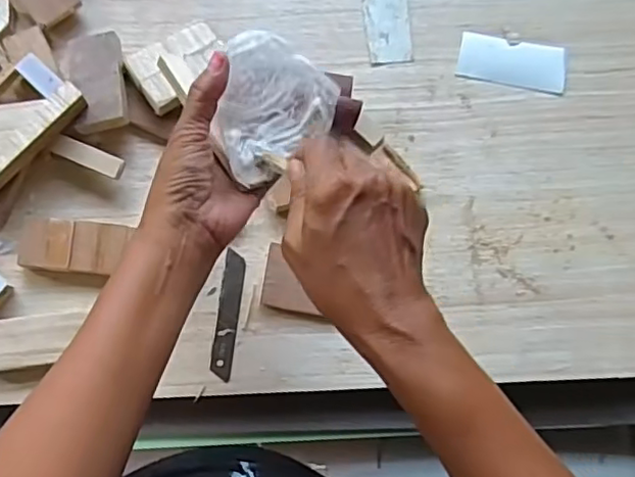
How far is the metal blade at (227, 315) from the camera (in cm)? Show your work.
Edge pixels: (237, 251), (219, 378)
True size ≈ 10.3 cm
Size in the image = √((237 - 219)² + (378 - 251)²) = 128 px
Focal length ≈ 630 px
Depth = focal length · true size / size in the image = 630 · 10.3 / 128 = 50.7 cm
